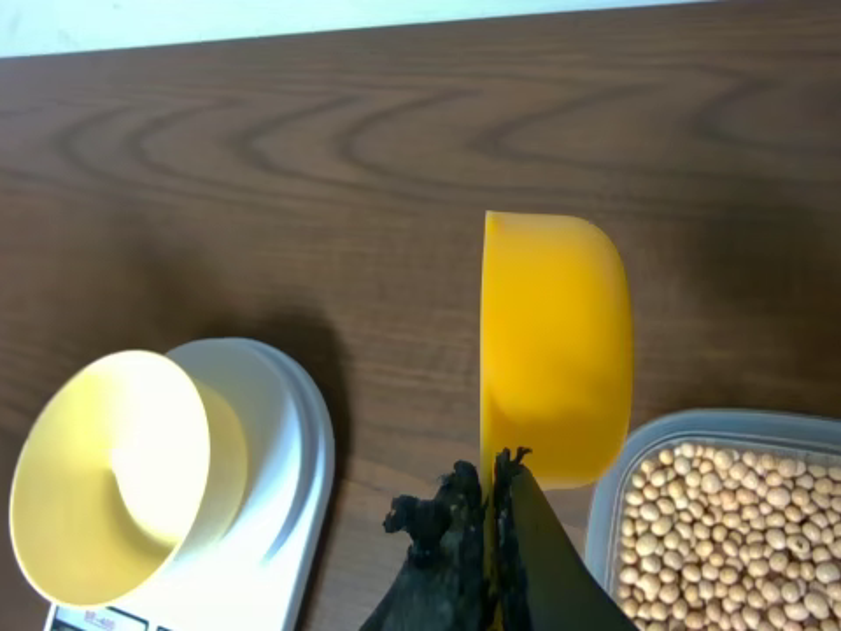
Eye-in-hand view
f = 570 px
* **gripper opening for the yellow scoop at (x=556, y=314):** 3.0 cm
* **farther of the yellow scoop at (x=556, y=314) and the white scale at (x=237, y=589):** the white scale
* **the yellow scoop at (x=556, y=314) measured length:** 5.8 cm
